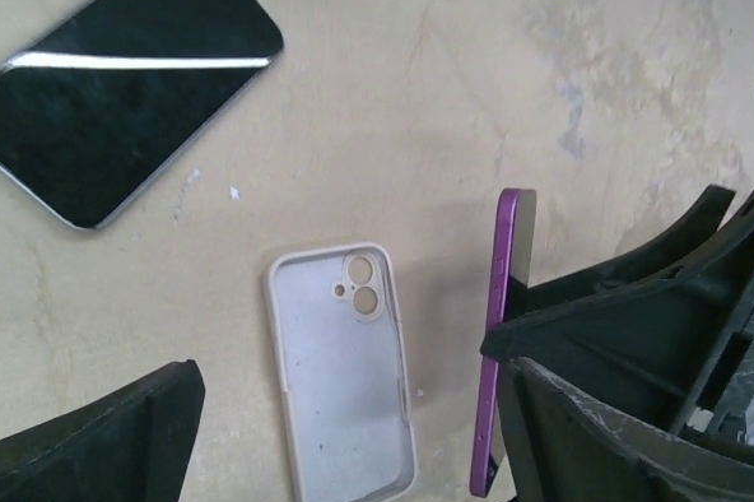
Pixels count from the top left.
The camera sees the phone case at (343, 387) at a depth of 31.3 cm.
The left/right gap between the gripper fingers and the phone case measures 1.3 cm left.
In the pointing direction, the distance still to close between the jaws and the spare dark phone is 14.5 cm.
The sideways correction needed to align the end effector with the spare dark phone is 10.8 cm left.
